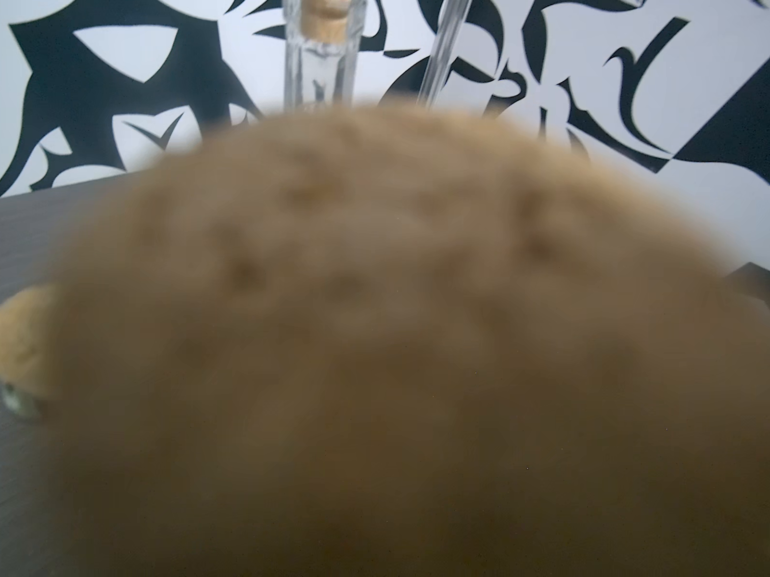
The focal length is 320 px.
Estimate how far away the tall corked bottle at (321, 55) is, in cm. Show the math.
Physical size ≈ 2.6 cm
Opposite edges: (286, 55), (356, 55)
Apparent size = 356 − 286 = 70 px
Depth = focal length × physical size / apparent size = 320 × 2.6 / 70 = 11.9 cm
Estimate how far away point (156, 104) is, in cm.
47.9
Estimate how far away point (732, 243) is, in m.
0.470
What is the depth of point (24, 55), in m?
0.374
